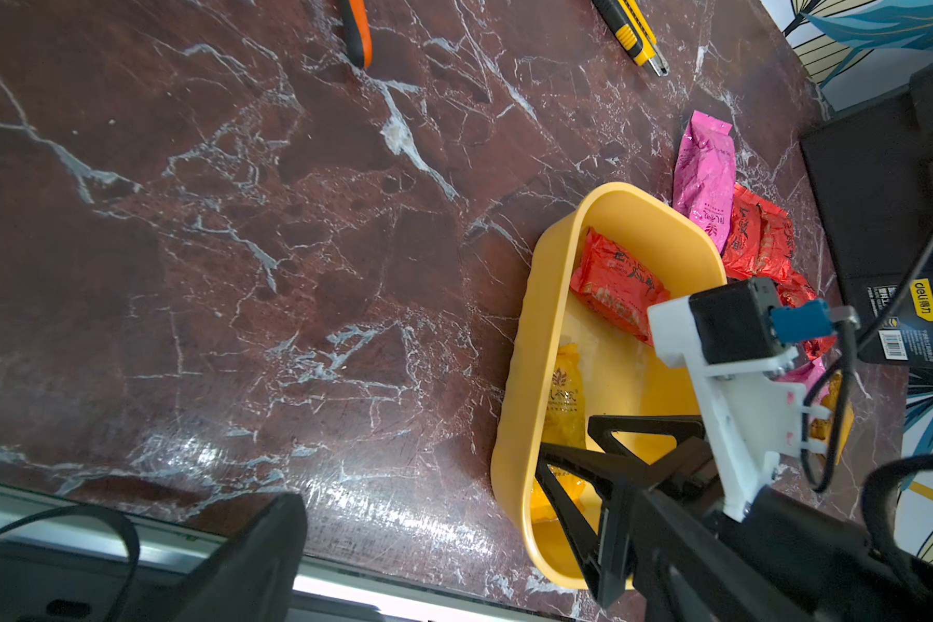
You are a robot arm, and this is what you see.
State the up/down offset of the yellow utility knife near <633, 30> from the gripper's pointing line in the gripper frame.
[a] down 16 cm
[b] up 16 cm

[b]

How far must the jaws travel forward to reach the level of the pink sachet near <705, 158>?
[a] 30 cm
[b] 18 cm

[a]

How far ahead of your fingertips is the yellow utility knife near <633, 30>, counting only the way the gripper faces?
[a] 65 cm
[b] 18 cm
[c] 34 cm
[d] 123 cm

[c]

Identify whether the yellow utility knife near <633, 30> is left or right of the gripper in the image.
[a] left
[b] right

[b]

Please state the horizontal and vertical adjustment that aligns the gripper's axis with the pink sachet near <705, 158>.
[a] right 23 cm / down 6 cm
[b] right 23 cm / up 6 cm
[c] left 23 cm / up 6 cm
[d] left 23 cm / down 6 cm

[b]

